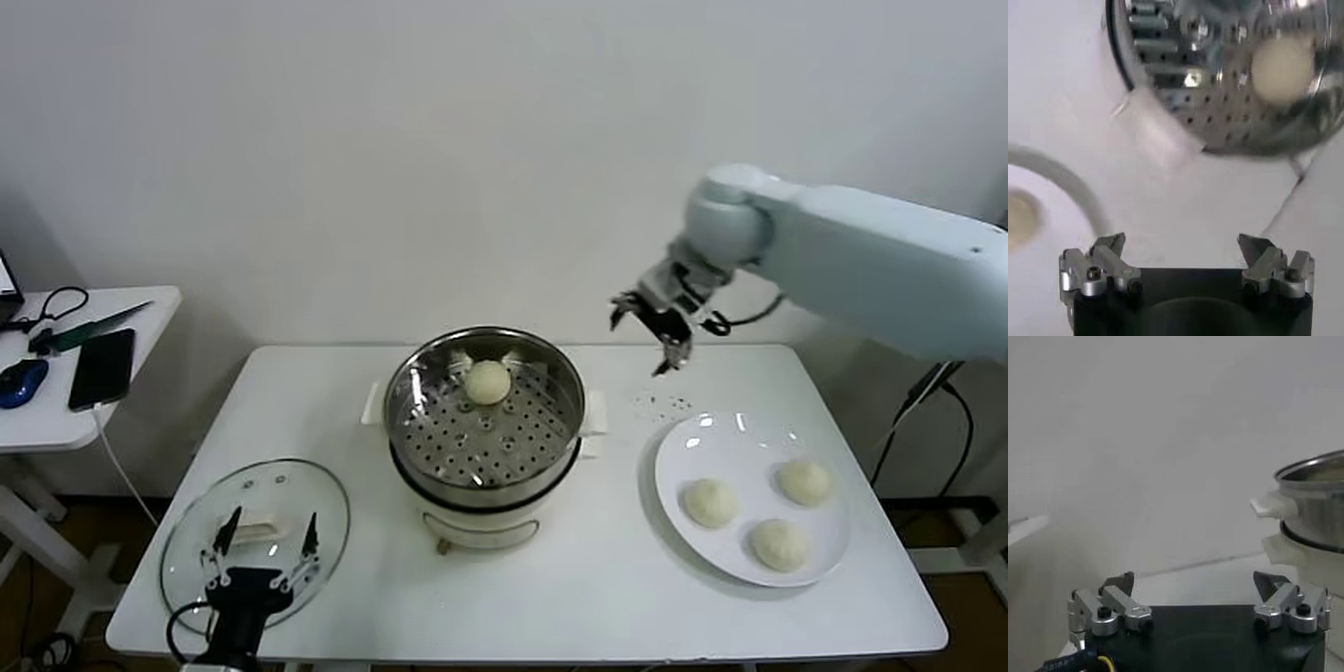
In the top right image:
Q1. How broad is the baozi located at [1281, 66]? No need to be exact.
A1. 3 inches

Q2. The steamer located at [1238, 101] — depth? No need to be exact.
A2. 14 inches

